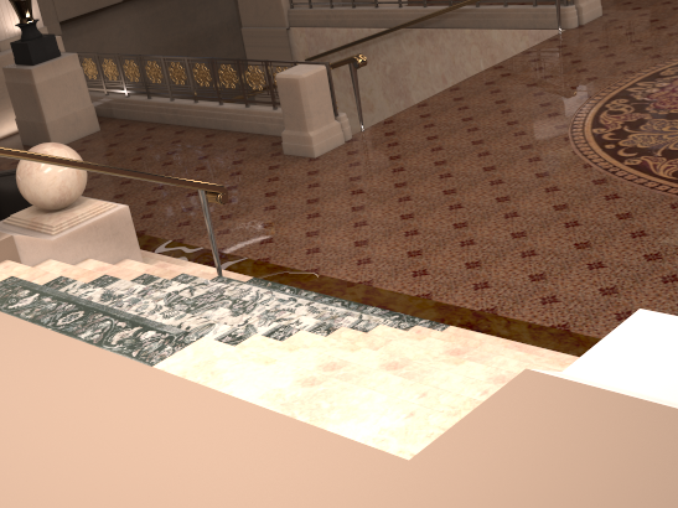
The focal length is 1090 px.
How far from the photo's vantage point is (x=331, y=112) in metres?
11.0

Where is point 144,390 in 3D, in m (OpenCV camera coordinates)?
(-0.88, 0.62, 4.87)

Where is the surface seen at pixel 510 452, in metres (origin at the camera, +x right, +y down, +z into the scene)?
(0.62, 0.73, 3.98)

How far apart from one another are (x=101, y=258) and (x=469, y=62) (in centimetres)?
850

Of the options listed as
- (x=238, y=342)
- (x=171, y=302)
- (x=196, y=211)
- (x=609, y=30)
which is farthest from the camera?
(x=609, y=30)

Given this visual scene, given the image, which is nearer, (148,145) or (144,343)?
(144,343)

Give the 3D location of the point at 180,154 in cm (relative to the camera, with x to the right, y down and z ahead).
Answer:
(-171, -107, 1179)

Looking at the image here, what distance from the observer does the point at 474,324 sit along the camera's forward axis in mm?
7066

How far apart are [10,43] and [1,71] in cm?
94

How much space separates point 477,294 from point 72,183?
2.93 metres

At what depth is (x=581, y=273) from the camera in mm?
7498

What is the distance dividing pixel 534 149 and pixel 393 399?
19.5 feet

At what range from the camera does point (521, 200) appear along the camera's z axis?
29.2ft

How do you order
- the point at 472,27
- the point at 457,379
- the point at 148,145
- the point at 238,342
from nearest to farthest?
the point at 457,379 < the point at 238,342 < the point at 148,145 < the point at 472,27

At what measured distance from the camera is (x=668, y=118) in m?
10.2

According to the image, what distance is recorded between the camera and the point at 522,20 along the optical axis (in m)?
14.3

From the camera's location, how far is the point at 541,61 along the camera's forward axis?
41.8 feet

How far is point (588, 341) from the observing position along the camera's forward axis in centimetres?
662

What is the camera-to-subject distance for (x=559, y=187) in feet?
29.6

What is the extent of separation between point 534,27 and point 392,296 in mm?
7579

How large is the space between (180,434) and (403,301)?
3.29 meters

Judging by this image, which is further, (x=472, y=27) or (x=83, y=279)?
(x=472, y=27)
